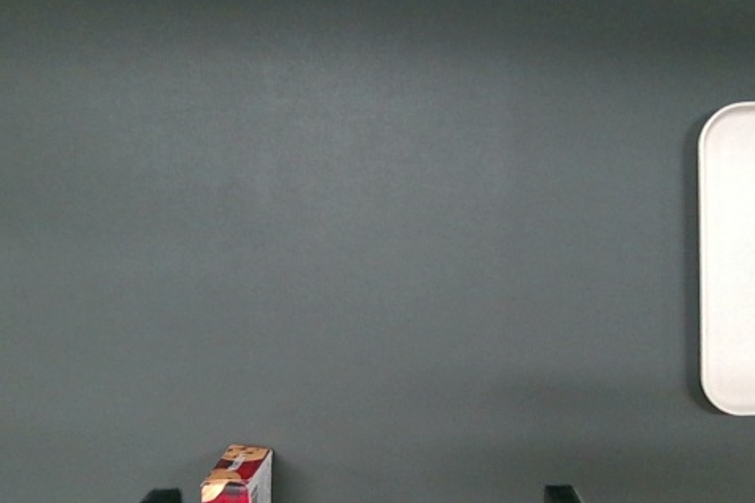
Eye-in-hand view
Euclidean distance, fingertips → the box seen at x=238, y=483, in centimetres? The Euclidean distance from the gripper fingertips to the box seen at x=238, y=483 is 37.3 cm.
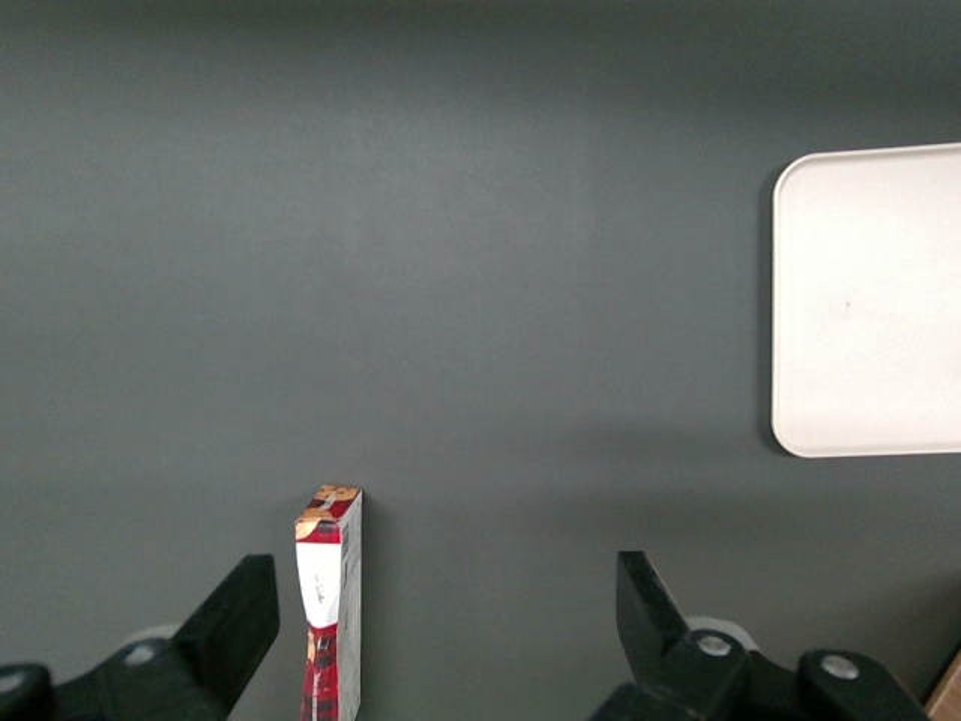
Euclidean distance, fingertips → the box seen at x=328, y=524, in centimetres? The Euclidean distance from the gripper fingertips to the box seen at x=328, y=524 is 36.5 cm.
